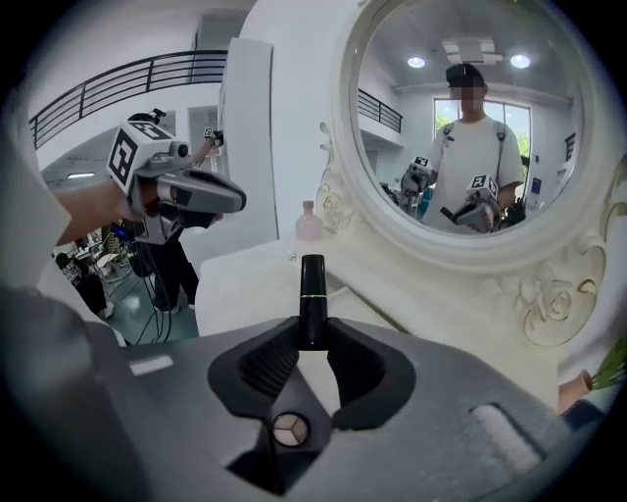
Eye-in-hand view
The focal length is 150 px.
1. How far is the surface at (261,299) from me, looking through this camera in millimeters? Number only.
340
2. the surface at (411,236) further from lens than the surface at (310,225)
No
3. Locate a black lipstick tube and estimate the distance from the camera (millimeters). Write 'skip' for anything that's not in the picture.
(313,290), 118 mm
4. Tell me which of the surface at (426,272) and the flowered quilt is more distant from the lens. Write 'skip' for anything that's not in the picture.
skip
